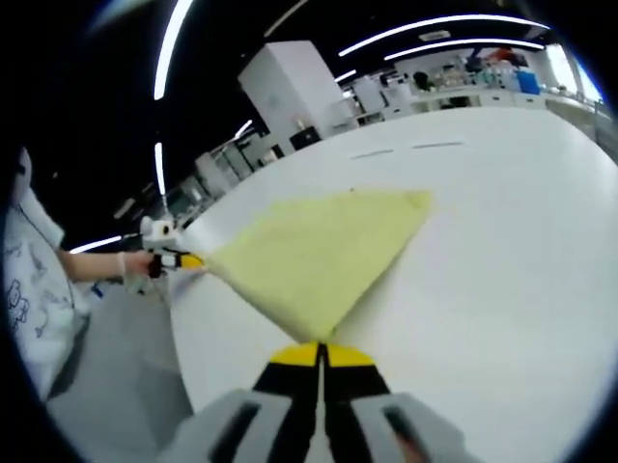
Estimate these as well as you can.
The point at (230, 150) is how far from the camera? [mm] No need to be exact. Just the number.
5061
What is the distance between the camera and the point at (154, 159)? [mm] No need to be exact. Just the number.
3414
What depth does the camera see the point at (217, 387) at? [mm] No need to be exact. Just the number.
142
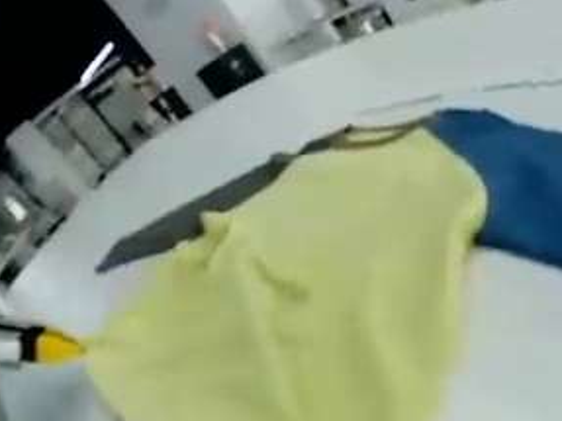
The point at (200, 120) is how far from the camera? [mm] No need to be exact. Just the number.
1278
What is the distance between the camera and the point at (402, 196)? [mm] No need to be exact. Just the number.
301
What depth does the camera see the point at (89, 100) at? [mm] No need to be exact. Just the number.
5438
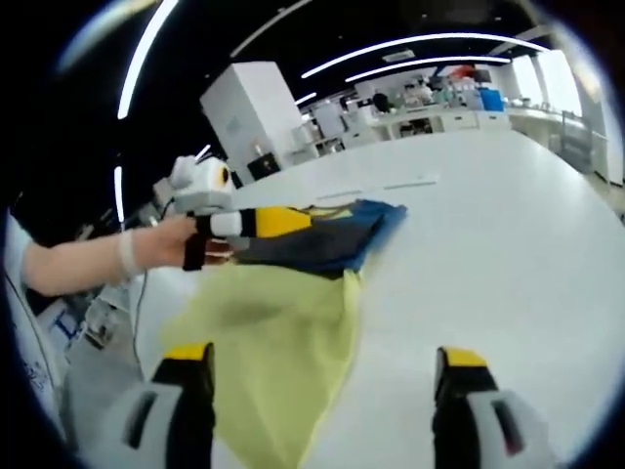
The point at (464, 145) is how far from the camera? [mm] No need to be exact. Just the number.
463
What is the distance between the camera and the point at (243, 389)? [mm] No need to be exact. Just the number.
161
What depth does the camera see the point at (323, 232) at? [mm] No need to be exact. Just the number.
325
